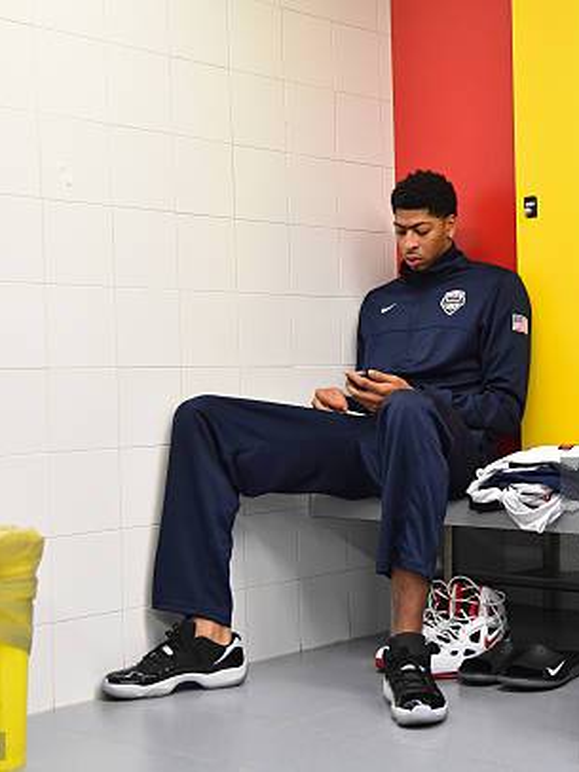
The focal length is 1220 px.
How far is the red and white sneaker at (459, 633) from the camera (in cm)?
319.7
